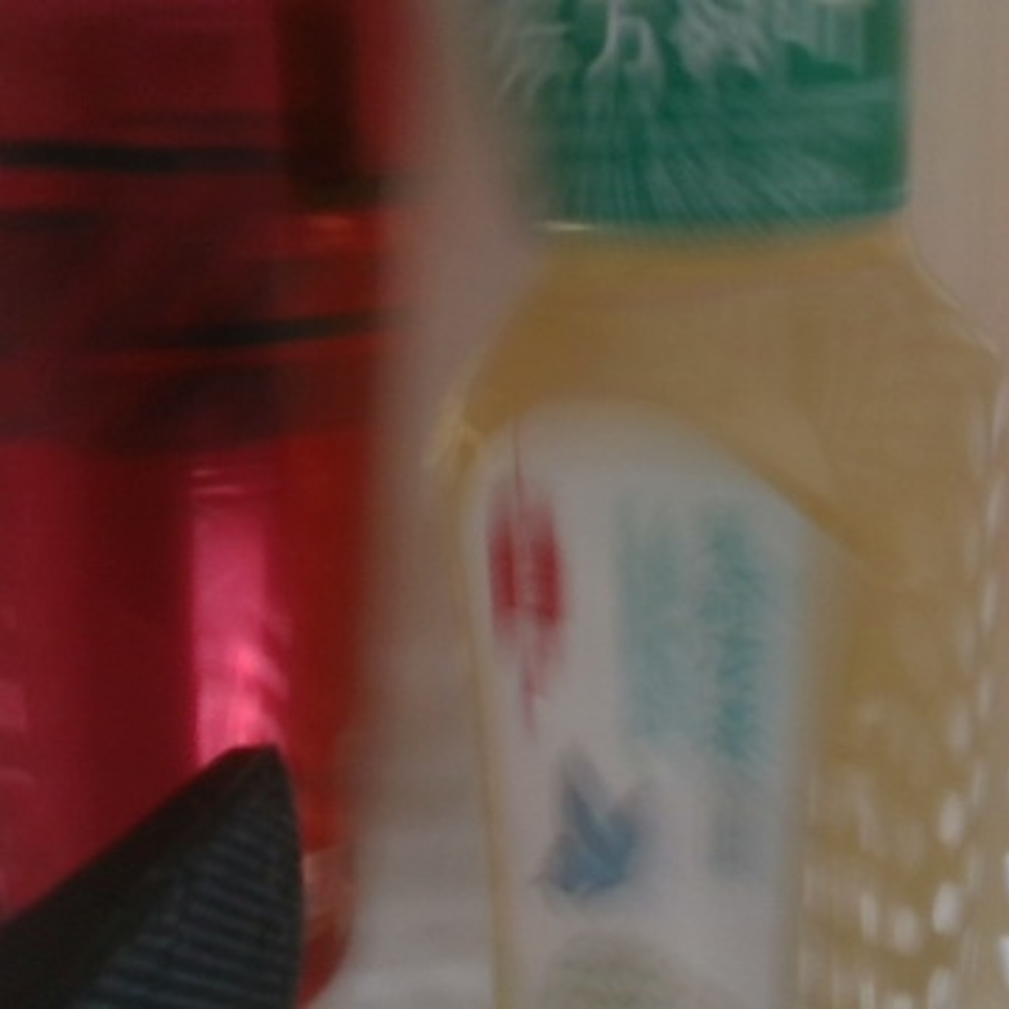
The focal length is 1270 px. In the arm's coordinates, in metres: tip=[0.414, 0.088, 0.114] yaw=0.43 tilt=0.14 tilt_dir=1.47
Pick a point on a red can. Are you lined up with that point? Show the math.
Red can: at (147, 421)
Going straight down, the gripper lands at: (645, 601)
Gap right in the image ≈ -0.072 m
Gap up in the image ≈ 0.028 m
Image right, in the arm's axes = (cos(yaw), sin(yaw)) = (cos(0.43), sin(0.43)) = (0.909, 0.417)
Image up, in the arm's axes = (-sin(yaw), cos(yaw)) = (-0.417, 0.909)
Move = gap right × image right + gap up × image up = -0.072 × (0.909, 0.417) + 0.028 × (-0.417, 0.909) = (-0.077, -0.005) m
New position = tip + move = (0.414, 0.088) + (-0.077, -0.005) = (0.337, 0.083) m
Distance to move = √((-0.077)² + (-0.005)²) = 0.077 m
Lined up (within 0.02 m)? 0.077 ≥ 0.02, so no
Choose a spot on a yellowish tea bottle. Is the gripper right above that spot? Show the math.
Yellowish tea bottle: at (707, 505)
Going straight down, the gripper lands at: (645, 601)
Gap right in the image ≈ 0.009 m
Gap up in the image ≈ 0.013 m
Image right, in the arm's axes = (cos(yaw), sin(yaw)) = (cos(0.43), sin(0.43)) = (0.909, 0.417)
Image up, in the arm's axes = (-sin(yaw), cos(yaw)) = (-0.417, 0.909)
Move = gap right × image right + gap up × image up = 0.009 × (0.909, 0.417) + 0.013 × (-0.417, 0.909) = (0.003, 0.016) m
New position = tip + move = (0.414, 0.088) + (0.003, 0.016) = (0.417, 0.104) m
Distance to move = √(0.003² + 0.016²) = 0.016 m
Lined up (within 0.02 m)? 0.016 < 0.02, so yes
